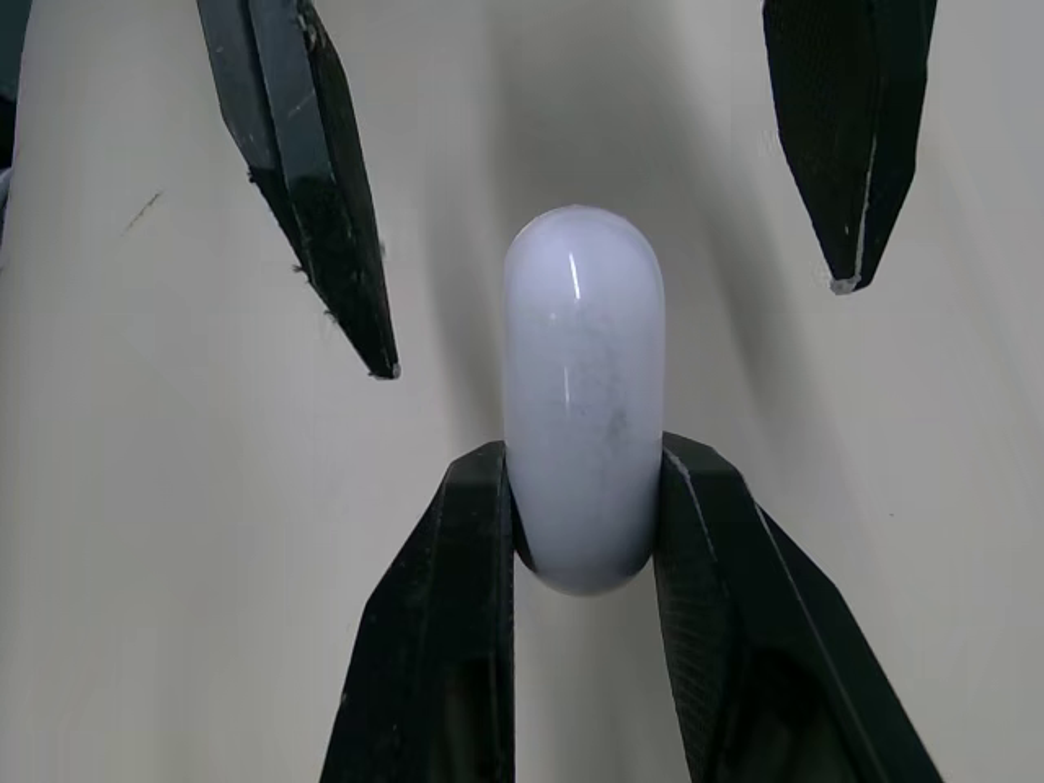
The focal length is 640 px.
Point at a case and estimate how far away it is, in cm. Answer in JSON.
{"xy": [581, 393], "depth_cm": 7.5}
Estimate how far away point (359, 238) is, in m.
0.086
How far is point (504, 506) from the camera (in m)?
0.075
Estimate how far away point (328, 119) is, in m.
0.084
